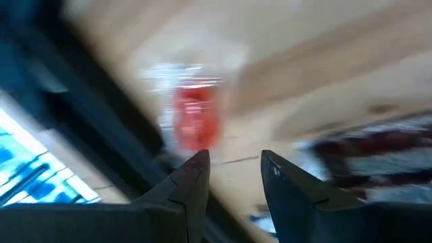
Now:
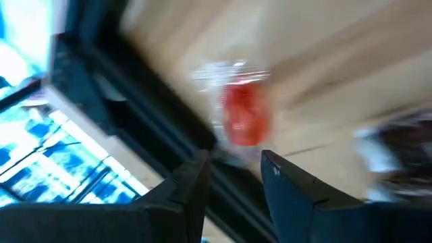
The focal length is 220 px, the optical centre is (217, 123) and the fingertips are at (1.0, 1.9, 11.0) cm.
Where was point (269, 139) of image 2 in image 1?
[219, 144]
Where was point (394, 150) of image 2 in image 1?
[326, 162]
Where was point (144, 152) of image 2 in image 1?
[88, 150]
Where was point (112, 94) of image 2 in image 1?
[49, 83]
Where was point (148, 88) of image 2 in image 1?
[93, 82]
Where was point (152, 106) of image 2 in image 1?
[97, 102]
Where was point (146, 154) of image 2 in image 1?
[89, 153]
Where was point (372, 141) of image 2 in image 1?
[309, 153]
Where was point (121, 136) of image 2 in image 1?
[60, 131]
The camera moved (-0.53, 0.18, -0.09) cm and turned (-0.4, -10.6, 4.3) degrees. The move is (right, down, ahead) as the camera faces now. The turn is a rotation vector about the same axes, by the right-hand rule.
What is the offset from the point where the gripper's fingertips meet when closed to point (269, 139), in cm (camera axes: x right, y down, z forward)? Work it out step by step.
In image 1: (219, 144)
Lens distortion: small
With the camera's turn undone = (219, 144) rotated by (0.4, 10.6, -4.3) degrees = (262, 141)
Disparity in x = 262 - 269 = -7 px, too small to triangulate
Depth ≈ 13.4 cm
Right of the camera = (x - centre x) · depth / focal length = (269 - 217) · 13.4 / 220 = 3.2 cm
Down from the camera = (y - centre y) · depth / focal length = (139 - 123) · 13.4 / 220 = 1.0 cm
Offset = (right, down, depth) - fingertips = (3.2, 1.0, 13.4) - (1.0, 1.9, 11.0) = (2.2, -0.9, 2.4) cm
Is that point where the fingertips would close? no
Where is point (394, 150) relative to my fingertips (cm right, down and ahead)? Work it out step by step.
In image 1: (326, 162)
Lens distortion: small, but there's too little parallax to triangulate reliably
Depth ≈ 9.1 cm
Right of the camera ≈ 7.5 cm
Down from the camera ≈ 1.1 cm
Offset = (right, down, depth) - fingertips = (7.5, 1.1, 9.1) - (1.0, 1.9, 11.0) = (6.5, -0.8, -1.9) cm
Is that point where the fingertips would close? no
